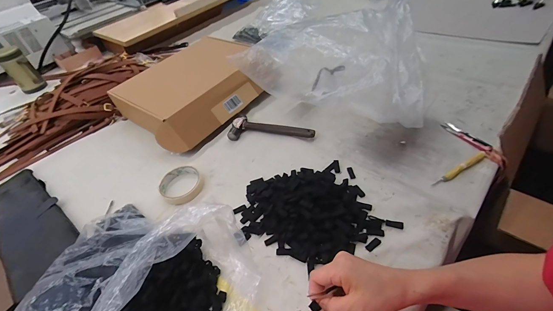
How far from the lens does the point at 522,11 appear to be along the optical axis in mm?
970

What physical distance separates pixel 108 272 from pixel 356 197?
0.40 meters

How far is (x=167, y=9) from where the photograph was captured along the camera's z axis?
1326mm

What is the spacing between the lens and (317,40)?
61.9 cm

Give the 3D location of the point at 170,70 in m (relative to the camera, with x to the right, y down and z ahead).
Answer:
(-0.295, -0.236, 0.739)

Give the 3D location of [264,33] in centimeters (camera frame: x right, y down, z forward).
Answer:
(-4.7, -46.9, 103.1)

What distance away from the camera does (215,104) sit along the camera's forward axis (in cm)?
64.1

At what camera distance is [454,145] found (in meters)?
0.55

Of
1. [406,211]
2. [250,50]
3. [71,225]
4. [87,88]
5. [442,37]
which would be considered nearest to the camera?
[406,211]

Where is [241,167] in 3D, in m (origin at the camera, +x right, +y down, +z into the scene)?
(-0.074, 0.026, 0.562)

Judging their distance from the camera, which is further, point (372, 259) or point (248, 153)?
point (248, 153)

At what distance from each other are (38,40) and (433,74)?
1.50 m

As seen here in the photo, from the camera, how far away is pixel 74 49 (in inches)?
46.79

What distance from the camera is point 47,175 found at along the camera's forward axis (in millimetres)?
603

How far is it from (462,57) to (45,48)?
62.91 inches

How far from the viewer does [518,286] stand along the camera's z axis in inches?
11.42

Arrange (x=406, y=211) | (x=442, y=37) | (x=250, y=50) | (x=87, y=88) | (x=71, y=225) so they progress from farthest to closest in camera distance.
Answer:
(x=442, y=37) → (x=87, y=88) → (x=250, y=50) → (x=71, y=225) → (x=406, y=211)

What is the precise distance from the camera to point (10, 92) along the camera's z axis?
3.515ft

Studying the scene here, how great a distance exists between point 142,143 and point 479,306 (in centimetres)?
68.8

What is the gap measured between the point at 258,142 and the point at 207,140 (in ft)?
0.41

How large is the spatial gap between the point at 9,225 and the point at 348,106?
2.438ft

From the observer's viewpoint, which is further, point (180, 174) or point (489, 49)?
point (489, 49)
